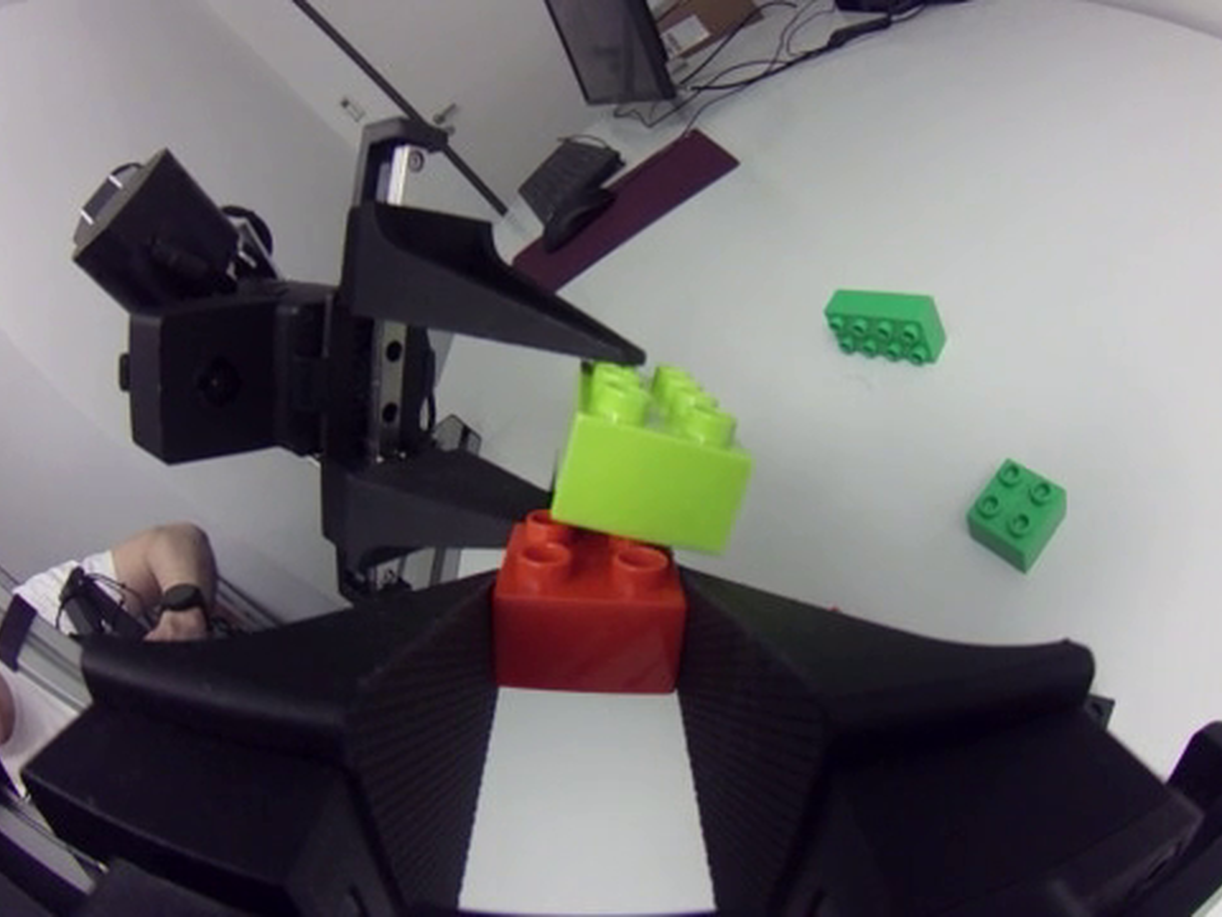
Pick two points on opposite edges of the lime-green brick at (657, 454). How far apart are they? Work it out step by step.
Physical size: about 3.0 cm
Endpoints: (569, 434), (748, 475)
Apparent size = sqrt((748 - 569)^2 + (475 - 434)^2) = 184 px
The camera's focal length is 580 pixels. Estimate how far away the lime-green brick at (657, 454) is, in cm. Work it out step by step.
Distance from the camera = focal length * physical size / apparent size = 580 * 3.0 / 184 = 9.5 cm
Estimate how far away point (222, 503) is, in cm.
118.2
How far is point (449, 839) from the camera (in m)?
0.064
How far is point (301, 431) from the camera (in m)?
0.165
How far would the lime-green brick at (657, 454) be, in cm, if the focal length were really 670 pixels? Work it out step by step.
Distance from the camera = focal length * physical size / apparent size = 670 * 3.0 / 184 = 10.9 cm
